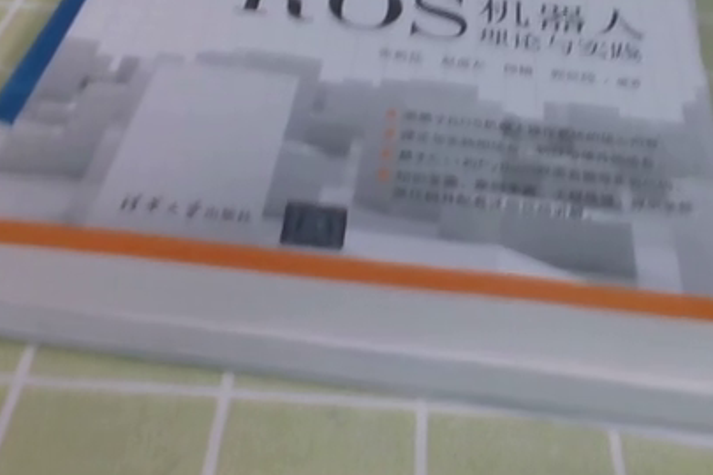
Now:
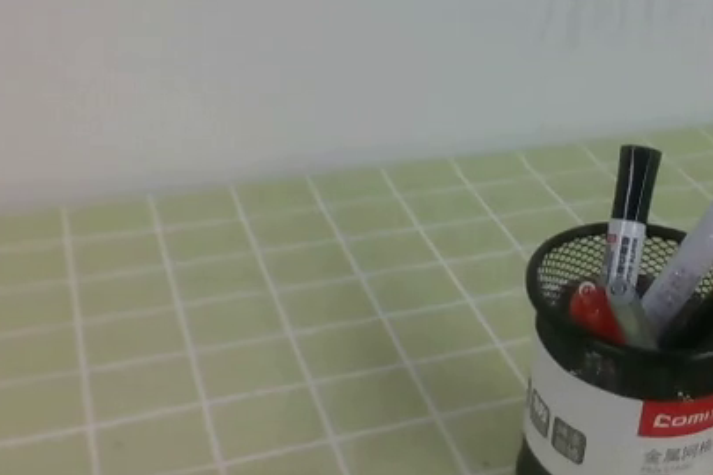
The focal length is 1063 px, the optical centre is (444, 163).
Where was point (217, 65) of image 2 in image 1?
out of view
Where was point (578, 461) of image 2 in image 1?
out of view
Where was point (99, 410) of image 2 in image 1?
out of view
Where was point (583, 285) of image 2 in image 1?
out of view
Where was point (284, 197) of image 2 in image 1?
out of view
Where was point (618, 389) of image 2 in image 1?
out of view
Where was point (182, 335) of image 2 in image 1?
out of view
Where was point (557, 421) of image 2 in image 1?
out of view
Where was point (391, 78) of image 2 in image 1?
out of view
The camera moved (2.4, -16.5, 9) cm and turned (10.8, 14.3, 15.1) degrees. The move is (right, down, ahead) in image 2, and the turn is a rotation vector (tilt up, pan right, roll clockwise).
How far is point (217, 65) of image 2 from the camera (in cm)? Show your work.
In image 1: out of view, so can't triangulate
Depth by eye ≈ 63.9 cm
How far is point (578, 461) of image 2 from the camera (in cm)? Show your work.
In image 1: out of view, so can't triangulate
Depth by eye ≈ 40.6 cm
